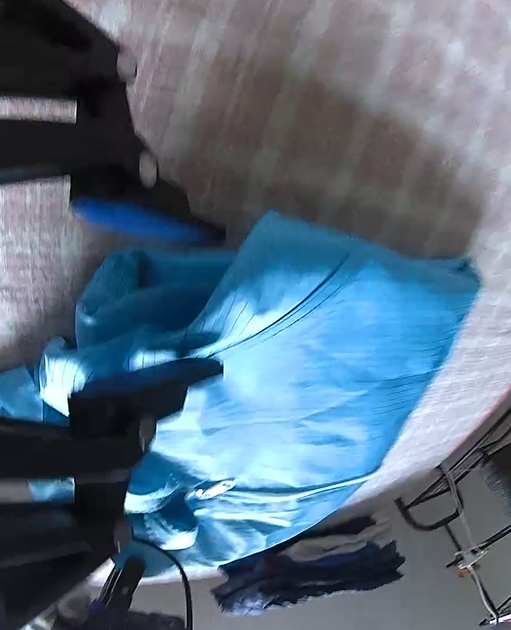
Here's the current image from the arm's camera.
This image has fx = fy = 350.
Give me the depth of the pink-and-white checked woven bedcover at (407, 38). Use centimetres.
About 12.5 cm.
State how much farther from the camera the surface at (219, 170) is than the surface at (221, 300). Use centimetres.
About 2.4 cm.
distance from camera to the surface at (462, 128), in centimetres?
About 15.8 cm.
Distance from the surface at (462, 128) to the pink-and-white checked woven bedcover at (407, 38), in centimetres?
About 6.4 cm.
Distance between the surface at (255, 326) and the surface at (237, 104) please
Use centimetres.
About 9.4 cm.
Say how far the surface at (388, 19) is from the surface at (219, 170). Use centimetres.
About 11.4 cm.
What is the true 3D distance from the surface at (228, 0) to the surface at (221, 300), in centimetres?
About 12.6 cm.
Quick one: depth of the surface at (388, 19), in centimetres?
About 11.8 cm.
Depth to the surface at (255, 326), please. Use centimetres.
About 13.7 cm.
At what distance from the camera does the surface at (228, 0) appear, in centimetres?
About 10.5 cm.
